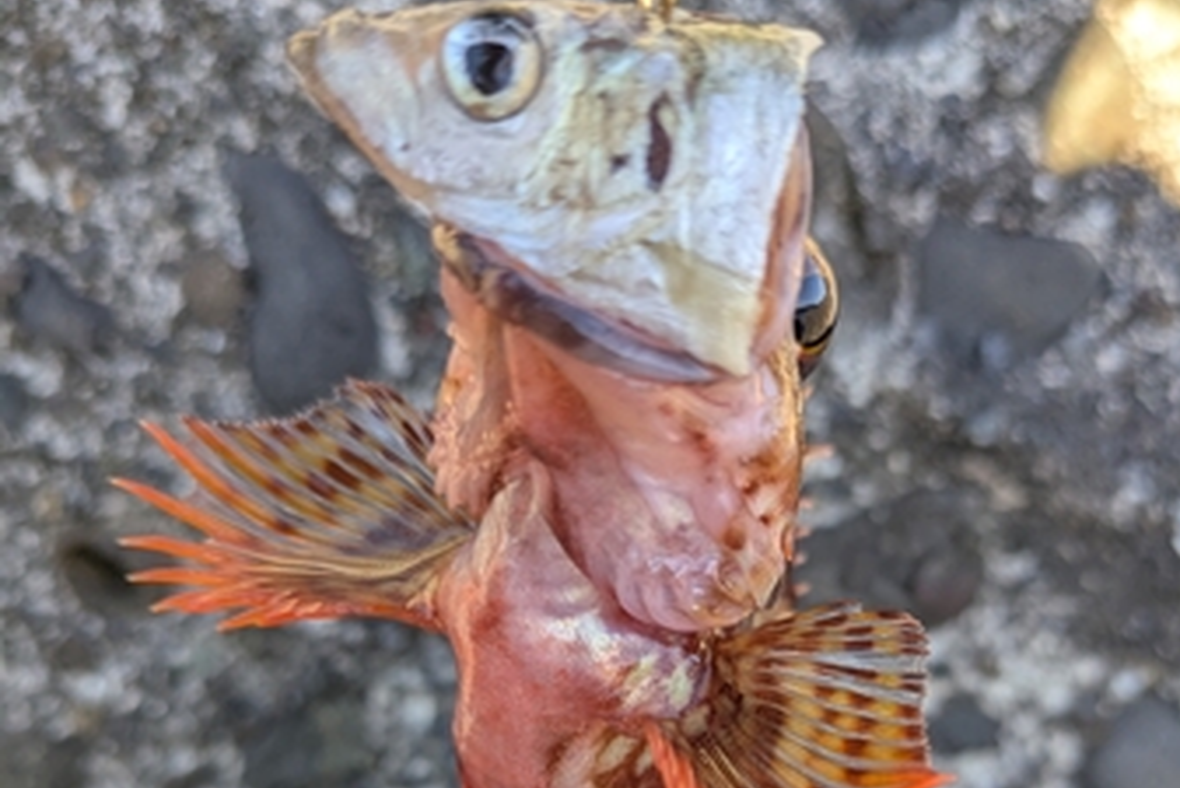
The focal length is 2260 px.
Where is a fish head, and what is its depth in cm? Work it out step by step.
Position in the image: (593, 166)
Edge pixels: (306, 33), (796, 264)
Size in the image = √((796 − 306)² + (264 − 33)²) = 542 px
Physical size ≈ 4.0 cm
Depth = focal length × physical size ÷ size in the image = 2260 × 4.0 ÷ 542 = 16.7 cm
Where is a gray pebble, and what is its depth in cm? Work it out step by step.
Position in the image: (299, 288)
Edge pixels: (267, 155), (323, 397)
Size in the image = √((323 − 267)² + (397 − 155)²) = 248 px
Physical size ≈ 3.1 cm
Depth = focal length × physical size ÷ size in the image = 2260 × 3.1 ÷ 248 = 28.2 cm
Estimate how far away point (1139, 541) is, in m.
0.295
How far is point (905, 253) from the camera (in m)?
0.279
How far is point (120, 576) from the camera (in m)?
0.300
